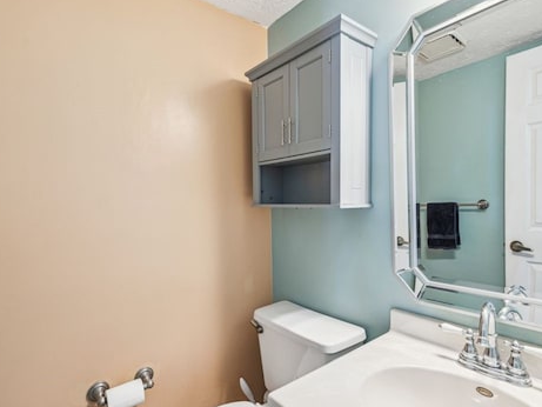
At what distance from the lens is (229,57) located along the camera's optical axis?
1.49 m

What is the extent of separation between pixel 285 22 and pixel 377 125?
78 cm

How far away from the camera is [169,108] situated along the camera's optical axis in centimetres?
132

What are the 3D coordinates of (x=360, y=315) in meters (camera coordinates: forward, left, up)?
(1.19, -0.36, -0.45)

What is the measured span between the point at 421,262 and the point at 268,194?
753mm

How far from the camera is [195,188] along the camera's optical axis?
138cm

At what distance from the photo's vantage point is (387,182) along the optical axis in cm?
109

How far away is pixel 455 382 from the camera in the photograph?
77cm

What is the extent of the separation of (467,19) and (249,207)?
1.12 meters

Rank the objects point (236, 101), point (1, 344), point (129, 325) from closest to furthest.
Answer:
point (1, 344) < point (129, 325) < point (236, 101)

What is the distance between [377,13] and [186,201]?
3.47 feet

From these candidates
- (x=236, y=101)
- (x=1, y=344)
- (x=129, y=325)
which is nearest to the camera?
(x=1, y=344)

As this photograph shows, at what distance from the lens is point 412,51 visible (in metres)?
1.00

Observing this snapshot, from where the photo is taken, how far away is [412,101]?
100cm

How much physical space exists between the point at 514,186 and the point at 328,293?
31.2 inches

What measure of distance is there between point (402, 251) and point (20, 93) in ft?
4.52

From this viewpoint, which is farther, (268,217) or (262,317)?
(268,217)

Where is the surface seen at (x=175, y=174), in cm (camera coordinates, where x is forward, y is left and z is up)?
(133, 40, 12)

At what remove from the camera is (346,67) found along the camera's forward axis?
105 centimetres

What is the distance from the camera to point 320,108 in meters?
1.11

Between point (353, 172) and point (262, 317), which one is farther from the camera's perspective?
point (262, 317)

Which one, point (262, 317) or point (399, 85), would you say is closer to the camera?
point (399, 85)

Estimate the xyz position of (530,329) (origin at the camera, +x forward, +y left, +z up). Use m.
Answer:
(0.78, -0.70, -0.34)
